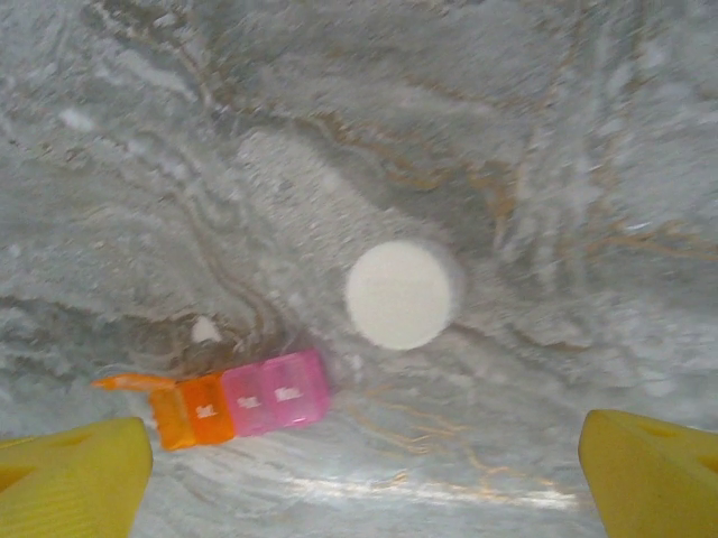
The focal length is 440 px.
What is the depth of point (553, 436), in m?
0.226
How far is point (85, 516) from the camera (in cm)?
7.4
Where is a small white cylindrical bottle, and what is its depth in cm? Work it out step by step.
Position in the image: (399, 294)
Opposite edges: (364, 254), (441, 330)
Size in the image = √((441 − 364)² + (330 − 254)²) = 108 px
Actual size ≈ 4.0 cm
Distance = focal length × actual size ÷ size in the image = 440 × 4.0 ÷ 108 = 16.3 cm
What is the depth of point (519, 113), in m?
0.223
